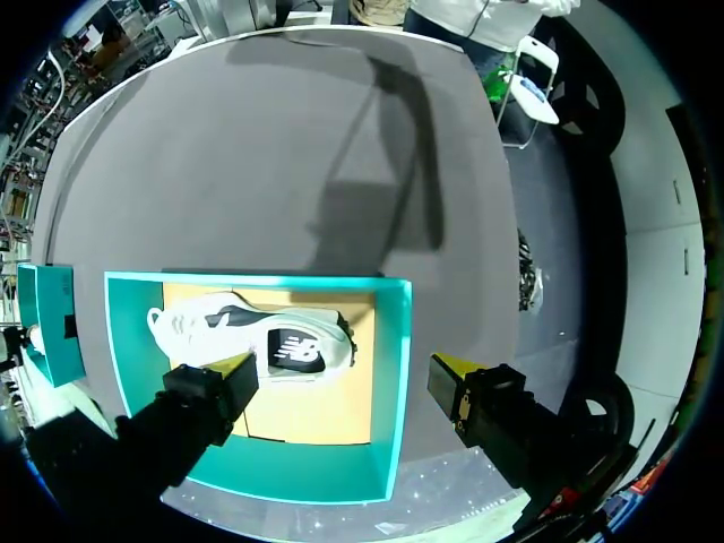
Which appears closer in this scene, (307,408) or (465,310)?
(307,408)

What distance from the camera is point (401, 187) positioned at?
35.9 centimetres

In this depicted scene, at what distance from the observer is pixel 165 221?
0.319 meters

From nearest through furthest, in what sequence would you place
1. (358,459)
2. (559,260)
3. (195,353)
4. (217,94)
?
1. (195,353)
2. (358,459)
3. (217,94)
4. (559,260)

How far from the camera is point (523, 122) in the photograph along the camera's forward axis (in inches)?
52.46

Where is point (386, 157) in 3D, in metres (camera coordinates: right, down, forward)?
(0.052, -0.185, 0.359)

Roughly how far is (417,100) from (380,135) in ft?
0.431

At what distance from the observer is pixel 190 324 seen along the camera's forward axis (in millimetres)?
251

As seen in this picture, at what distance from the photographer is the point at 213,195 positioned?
0.330 meters

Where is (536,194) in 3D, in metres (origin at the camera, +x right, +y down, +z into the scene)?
(1.320, -0.556, 1.294)

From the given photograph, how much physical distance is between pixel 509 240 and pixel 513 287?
0.089 meters

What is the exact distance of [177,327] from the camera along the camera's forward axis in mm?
250

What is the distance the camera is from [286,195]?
342 mm

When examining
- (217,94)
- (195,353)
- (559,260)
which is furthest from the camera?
(559,260)

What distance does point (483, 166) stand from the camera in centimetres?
37.8

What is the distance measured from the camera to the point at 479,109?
1.261 ft

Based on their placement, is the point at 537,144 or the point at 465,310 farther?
the point at 537,144

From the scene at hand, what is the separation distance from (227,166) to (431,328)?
0.426 m

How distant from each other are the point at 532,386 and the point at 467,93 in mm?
1836

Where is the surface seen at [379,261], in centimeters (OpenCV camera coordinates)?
(3.7, -1.3, 35.2)

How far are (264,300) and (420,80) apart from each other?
20.51 inches

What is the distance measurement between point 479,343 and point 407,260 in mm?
198

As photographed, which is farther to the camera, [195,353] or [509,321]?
[509,321]
